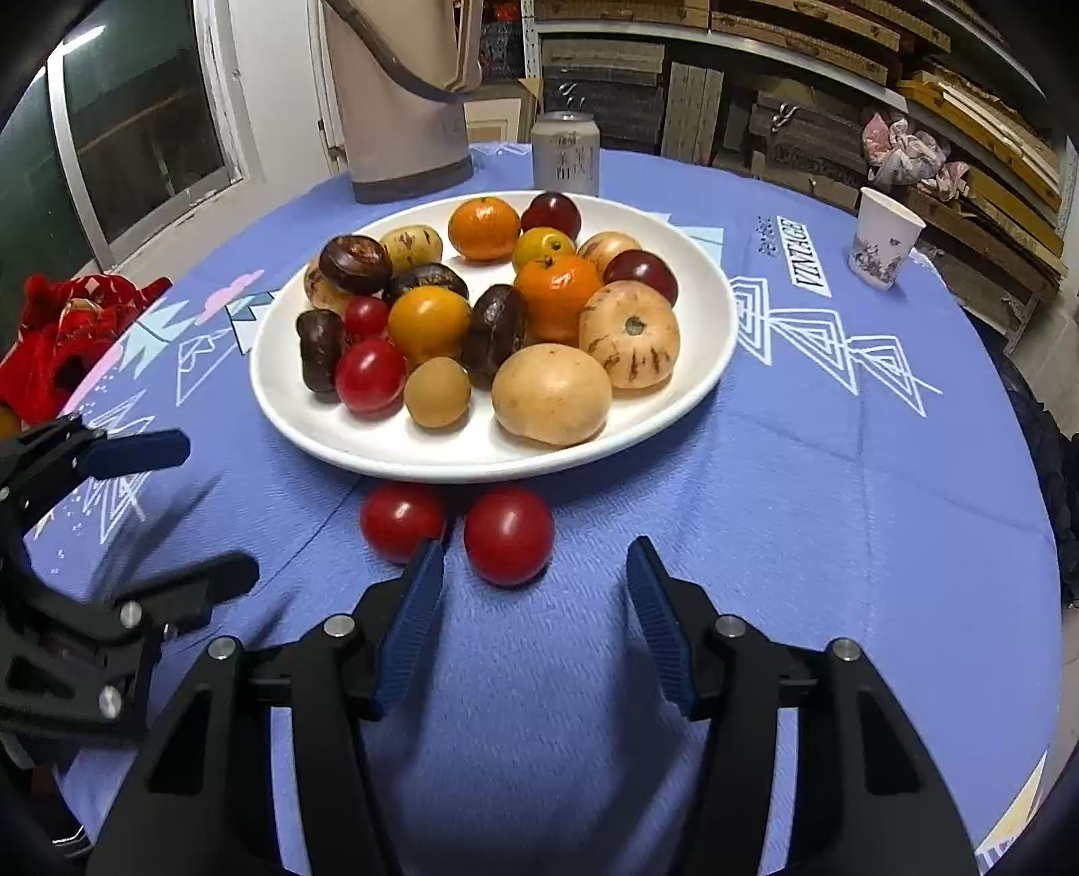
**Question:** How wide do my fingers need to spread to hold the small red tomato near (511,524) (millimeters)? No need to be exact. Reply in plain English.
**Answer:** Somewhere near 28 millimeters.

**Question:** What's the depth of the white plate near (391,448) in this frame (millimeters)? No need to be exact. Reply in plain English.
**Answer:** It's about 165 millimeters away.

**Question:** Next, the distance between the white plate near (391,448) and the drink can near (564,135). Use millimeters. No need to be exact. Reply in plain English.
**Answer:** Estimated: 318 millimeters.

